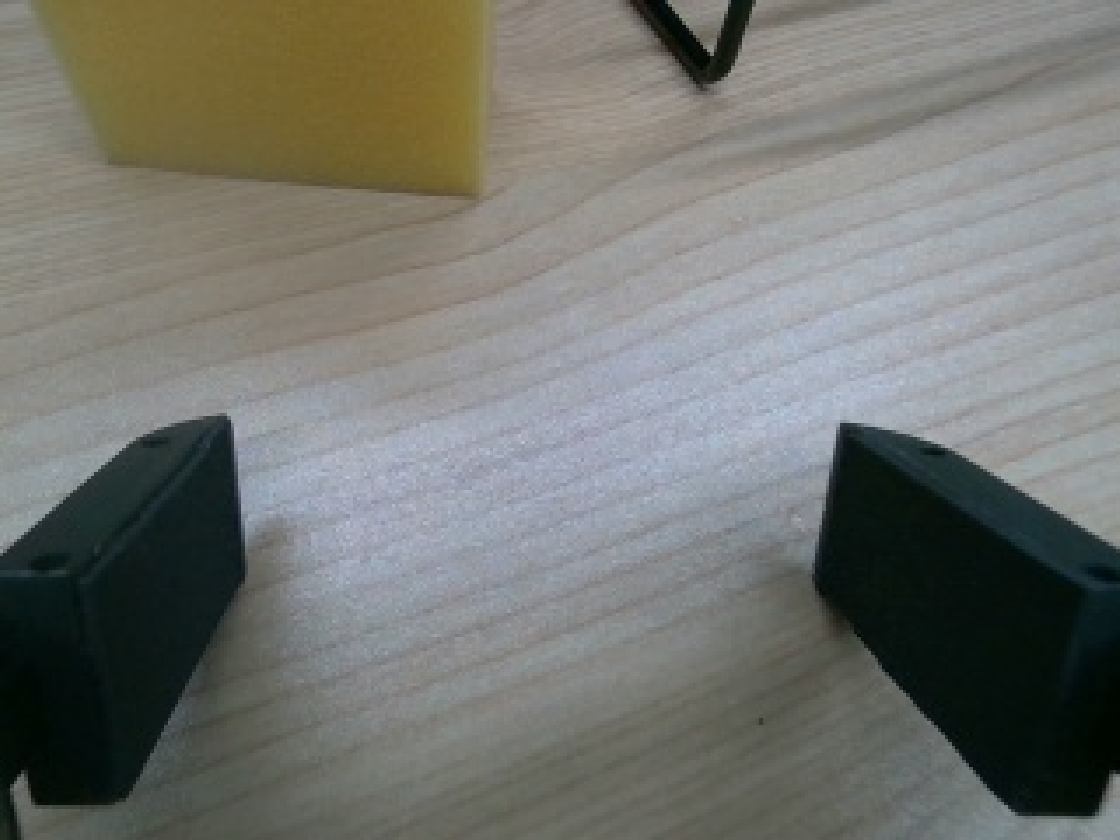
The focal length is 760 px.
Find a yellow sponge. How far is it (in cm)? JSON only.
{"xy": [274, 89], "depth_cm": 11.8}
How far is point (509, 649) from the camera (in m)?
0.098
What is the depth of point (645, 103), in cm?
14.8
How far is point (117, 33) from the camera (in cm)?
11.3
